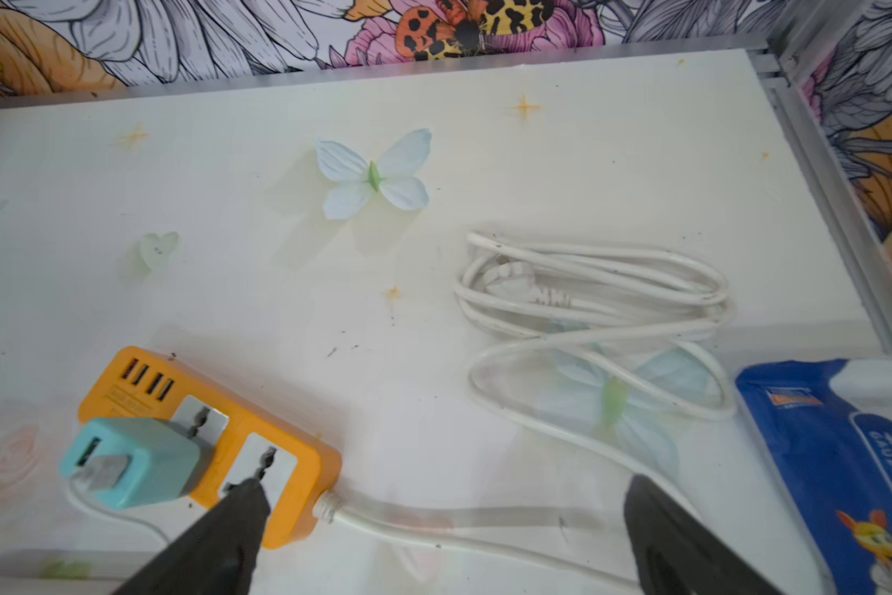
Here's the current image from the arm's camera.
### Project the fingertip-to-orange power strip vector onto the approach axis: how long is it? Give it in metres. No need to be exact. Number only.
0.11

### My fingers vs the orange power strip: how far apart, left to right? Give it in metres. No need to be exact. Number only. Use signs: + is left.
+0.19

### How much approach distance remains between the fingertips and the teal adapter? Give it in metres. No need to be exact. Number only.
0.06

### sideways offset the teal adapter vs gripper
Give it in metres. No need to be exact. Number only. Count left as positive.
+0.14

